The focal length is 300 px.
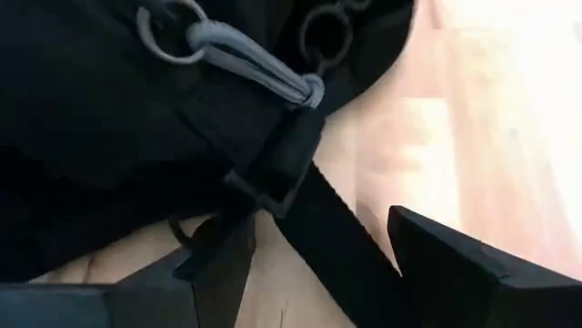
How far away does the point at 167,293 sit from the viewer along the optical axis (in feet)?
0.154

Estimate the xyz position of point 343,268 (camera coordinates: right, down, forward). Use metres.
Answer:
(0.018, 0.036, 0.105)

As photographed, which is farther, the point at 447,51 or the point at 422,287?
the point at 447,51

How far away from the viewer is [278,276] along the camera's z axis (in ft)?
0.365

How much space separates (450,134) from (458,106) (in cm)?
1.6

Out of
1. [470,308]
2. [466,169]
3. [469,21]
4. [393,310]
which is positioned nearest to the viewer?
[470,308]

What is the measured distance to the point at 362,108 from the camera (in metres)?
0.136

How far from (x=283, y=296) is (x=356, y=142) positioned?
7.0 cm

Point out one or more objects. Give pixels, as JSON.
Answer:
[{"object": "grey cord", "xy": [245, 59]}]

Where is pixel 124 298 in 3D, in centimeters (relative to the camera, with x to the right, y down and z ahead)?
(-2.1, 1.7, 3.7)

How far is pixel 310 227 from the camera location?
0.111 m

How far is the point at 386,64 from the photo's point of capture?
131 millimetres

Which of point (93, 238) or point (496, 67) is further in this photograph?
point (496, 67)

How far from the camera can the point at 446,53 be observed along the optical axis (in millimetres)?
147

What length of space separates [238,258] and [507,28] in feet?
0.572

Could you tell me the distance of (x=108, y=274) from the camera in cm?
11.4

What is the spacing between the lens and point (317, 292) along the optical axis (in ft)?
0.354

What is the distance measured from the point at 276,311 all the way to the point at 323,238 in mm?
31
